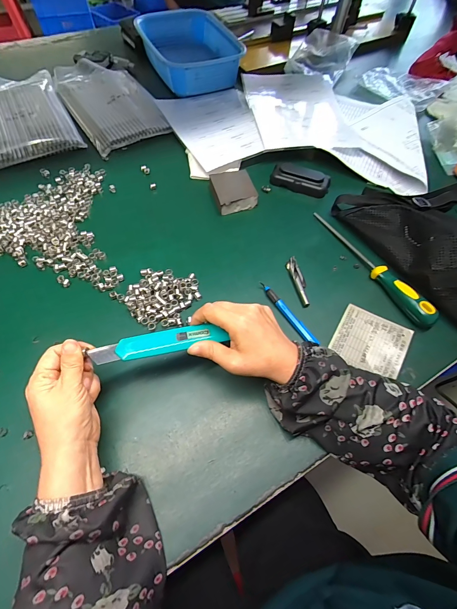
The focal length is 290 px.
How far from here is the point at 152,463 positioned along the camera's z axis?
31.7 cm

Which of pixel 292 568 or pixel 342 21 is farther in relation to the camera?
pixel 342 21

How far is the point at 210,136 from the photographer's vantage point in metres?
0.601

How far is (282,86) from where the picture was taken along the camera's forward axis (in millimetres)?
727

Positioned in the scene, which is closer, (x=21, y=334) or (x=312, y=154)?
(x=21, y=334)

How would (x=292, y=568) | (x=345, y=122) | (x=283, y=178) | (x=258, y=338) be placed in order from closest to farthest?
1. (x=258, y=338)
2. (x=292, y=568)
3. (x=283, y=178)
4. (x=345, y=122)

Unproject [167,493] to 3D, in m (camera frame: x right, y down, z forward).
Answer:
(-0.064, 0.196, 0.304)

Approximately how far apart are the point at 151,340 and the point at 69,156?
486 mm

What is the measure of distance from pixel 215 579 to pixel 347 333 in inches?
14.00

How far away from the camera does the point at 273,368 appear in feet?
0.960

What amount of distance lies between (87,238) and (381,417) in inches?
18.41

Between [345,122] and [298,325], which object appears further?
[345,122]

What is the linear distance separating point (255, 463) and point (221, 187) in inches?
16.84

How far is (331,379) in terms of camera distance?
0.297 metres

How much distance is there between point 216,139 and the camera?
0.591m

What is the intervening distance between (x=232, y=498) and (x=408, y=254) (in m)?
0.405

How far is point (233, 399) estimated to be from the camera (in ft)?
1.166

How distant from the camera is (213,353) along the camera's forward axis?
304 millimetres

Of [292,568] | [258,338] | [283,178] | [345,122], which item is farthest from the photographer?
[345,122]

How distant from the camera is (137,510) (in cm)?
28.8

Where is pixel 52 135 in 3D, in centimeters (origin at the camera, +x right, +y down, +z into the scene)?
(-35.4, -34.0, 59.0)

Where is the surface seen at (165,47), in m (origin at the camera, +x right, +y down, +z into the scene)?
(-0.176, -0.718, 0.817)

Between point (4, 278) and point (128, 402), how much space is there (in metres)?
0.274
